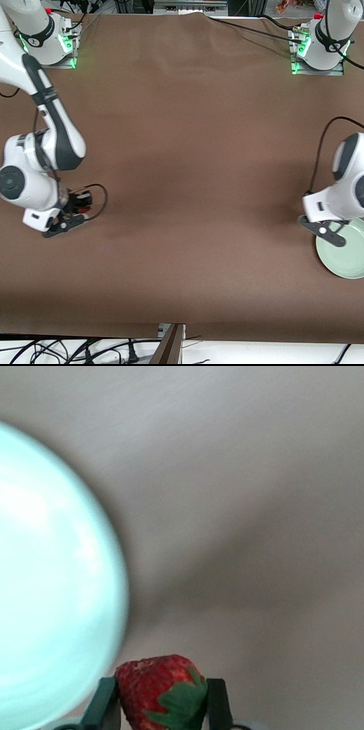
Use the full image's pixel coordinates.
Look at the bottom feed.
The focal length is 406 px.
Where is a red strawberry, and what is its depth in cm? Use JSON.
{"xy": [159, 697], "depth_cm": 14.1}
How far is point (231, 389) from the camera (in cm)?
22.2
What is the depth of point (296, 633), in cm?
25.9
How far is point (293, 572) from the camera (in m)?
0.249
